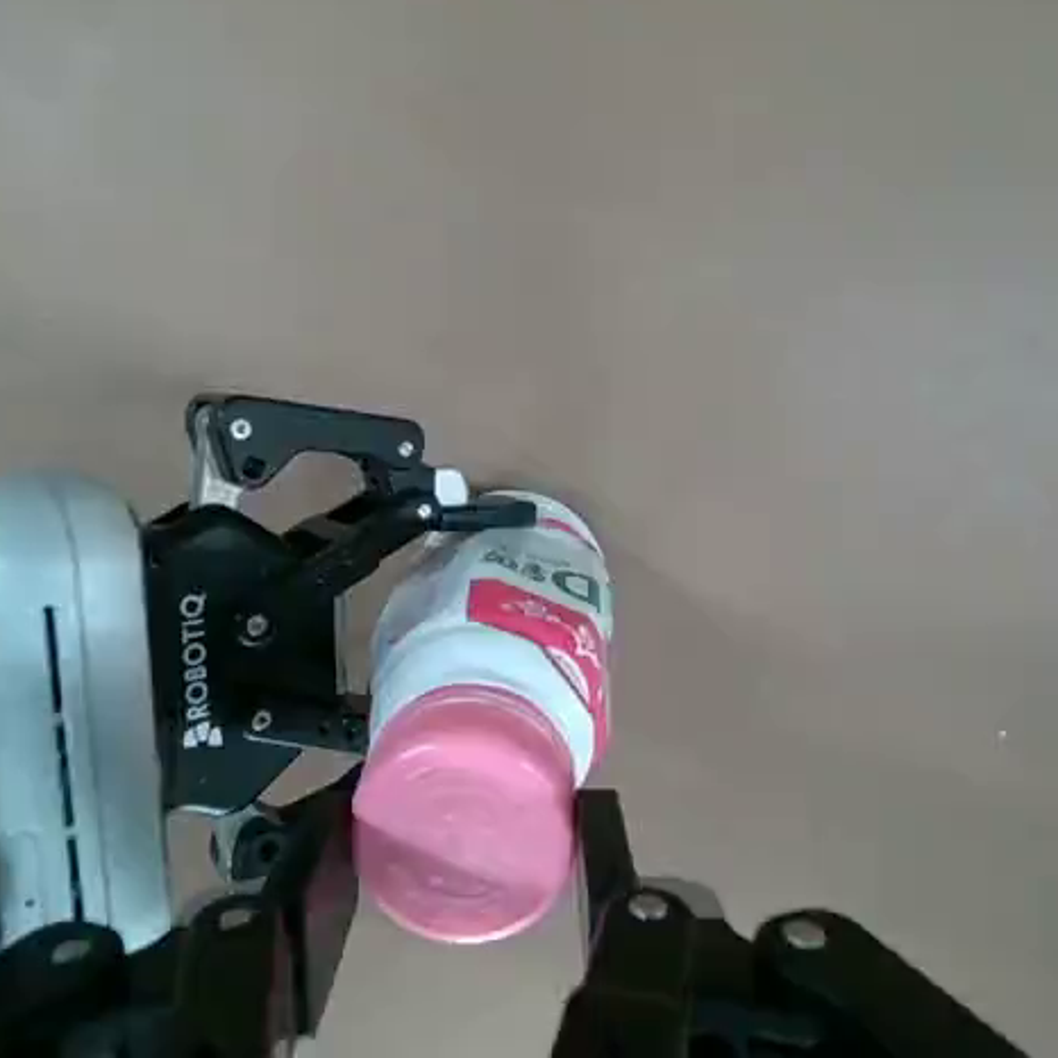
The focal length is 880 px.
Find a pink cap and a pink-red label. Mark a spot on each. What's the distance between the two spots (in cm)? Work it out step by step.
Pink cap: pixel (462, 802), depth ≈ 14.5 cm
Pink-red label: pixel (568, 636), depth ≈ 19.5 cm
Gap across the image ≈ 2.9 cm
Depth gap = 19.5 − 14.5 = 5.0 cm
Total distance = √(gap across the image² + depth gap²) = √(2.9² + 5.0²) = 5.8 cm
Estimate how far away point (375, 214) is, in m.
0.328
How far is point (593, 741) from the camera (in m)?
0.186
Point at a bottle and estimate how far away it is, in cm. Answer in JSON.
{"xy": [493, 693], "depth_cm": 16.0}
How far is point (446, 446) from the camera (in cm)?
33.8
